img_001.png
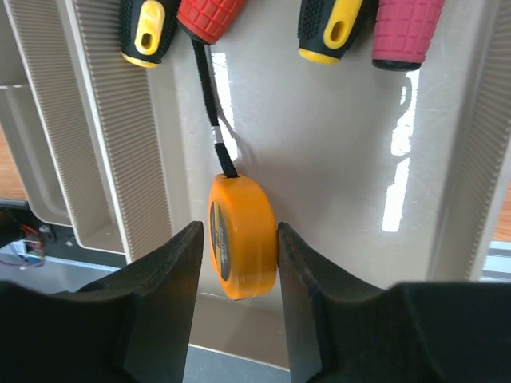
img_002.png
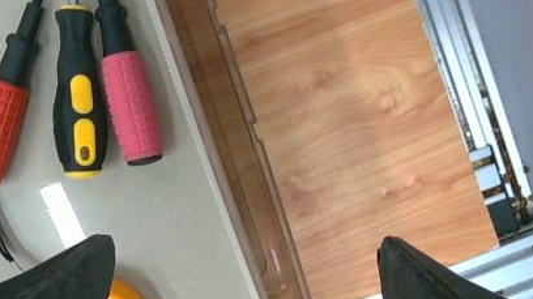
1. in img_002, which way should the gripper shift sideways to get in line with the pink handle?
Left
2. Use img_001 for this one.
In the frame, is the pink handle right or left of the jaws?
Right
